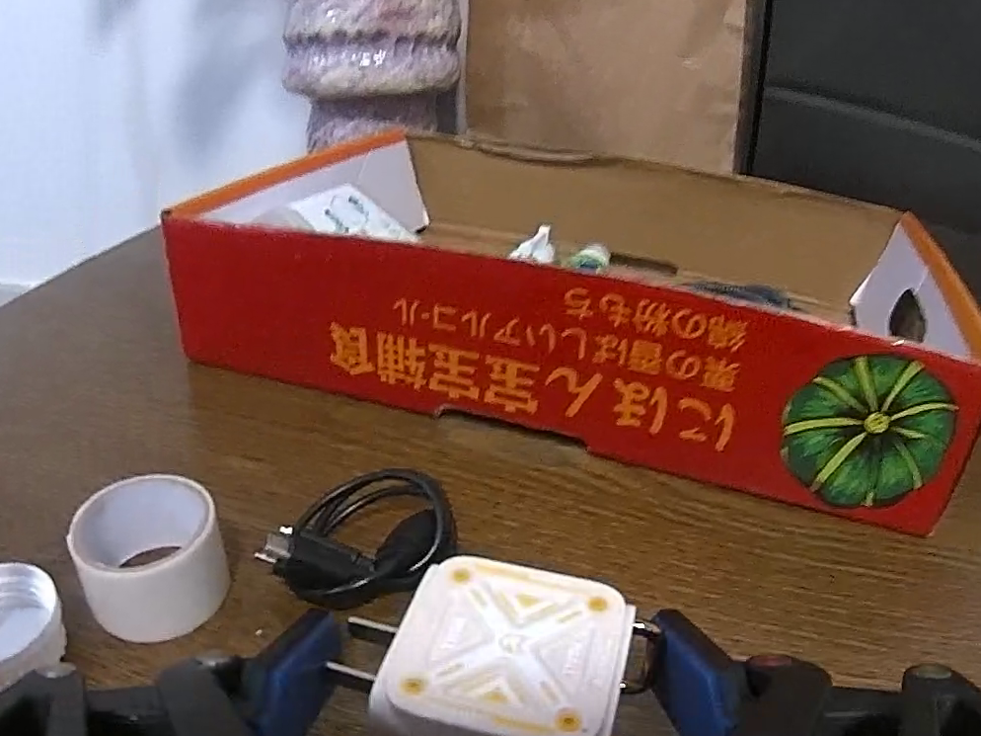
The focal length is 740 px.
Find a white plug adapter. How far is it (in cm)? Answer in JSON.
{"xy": [509, 677], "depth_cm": 11.6}
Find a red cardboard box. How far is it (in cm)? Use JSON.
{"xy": [573, 380], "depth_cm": 25.4}
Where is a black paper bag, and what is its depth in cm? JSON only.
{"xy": [943, 35], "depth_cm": 33.9}
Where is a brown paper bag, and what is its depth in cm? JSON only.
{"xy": [608, 25], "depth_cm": 44.6}
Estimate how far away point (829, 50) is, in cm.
37.2
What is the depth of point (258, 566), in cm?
21.4
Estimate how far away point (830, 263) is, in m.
0.406
